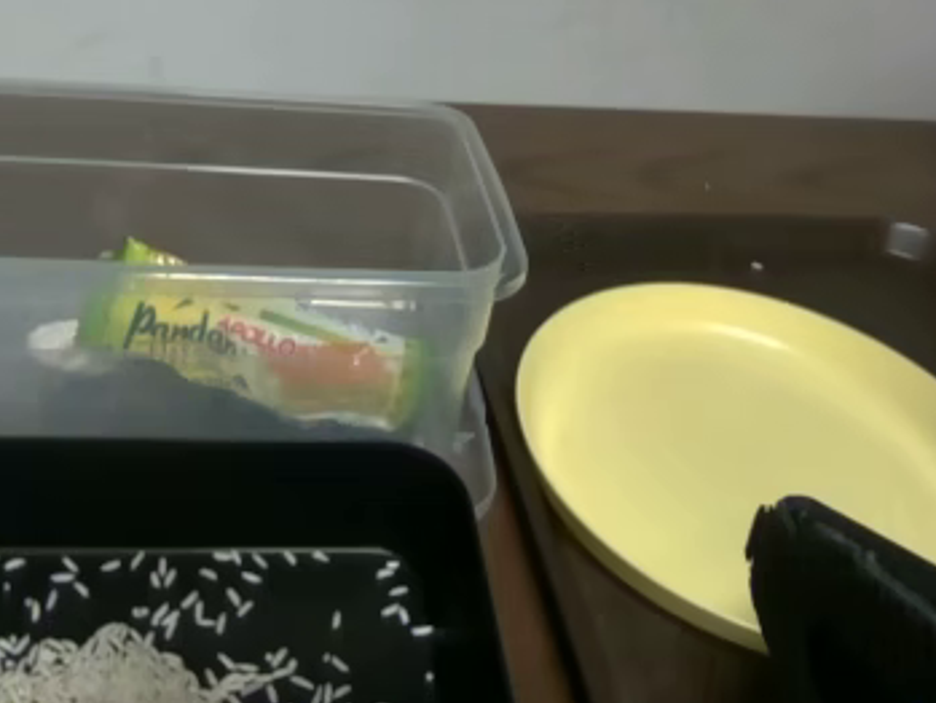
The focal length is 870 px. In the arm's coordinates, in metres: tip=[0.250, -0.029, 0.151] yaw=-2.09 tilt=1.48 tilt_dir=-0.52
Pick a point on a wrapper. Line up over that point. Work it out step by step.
Wrapper: at (269, 352)
Spot straight below the gripper: below the image
Gap right in the image ≈ -0.020 m
Gap up in the image ≈ 0.145 m
Image right, in the arm's axes = (cos(yaw), sin(yaw)) = (cos(-2.09), sin(-2.09)) = (-0.496, -0.868)
Image up, in the arm's axes = (-sin(yaw), cos(yaw)) = (0.868, -0.496)
Move = gap right × image right + gap up × image up = -0.020 × (-0.496, -0.868) + 0.145 × (0.868, -0.496) = (0.136, -0.055) m
Goal = tip + move = (0.250, -0.029) + (0.136, -0.055) = (0.386, -0.084) m
Length of the move = √(0.136² + (-0.055)²) = 0.147 m
Lined up to begin with (within 0.02 m)? 0.147 ≥ 0.02, so no
